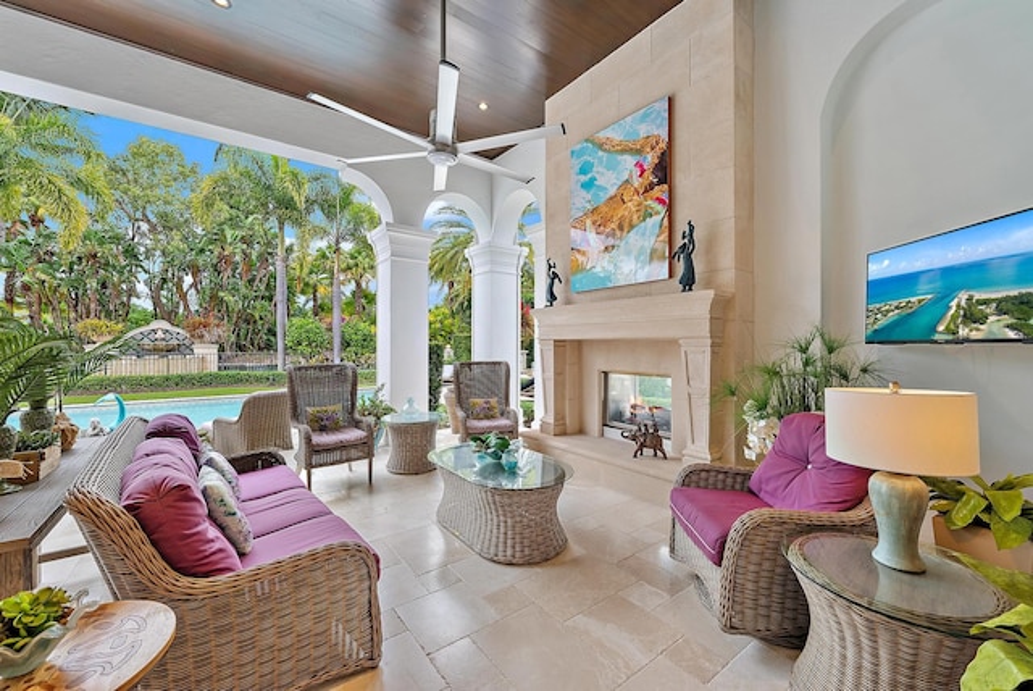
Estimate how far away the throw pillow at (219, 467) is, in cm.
217.0
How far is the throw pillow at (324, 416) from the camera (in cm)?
391.2
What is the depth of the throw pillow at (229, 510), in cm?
170.3
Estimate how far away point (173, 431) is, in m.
2.242
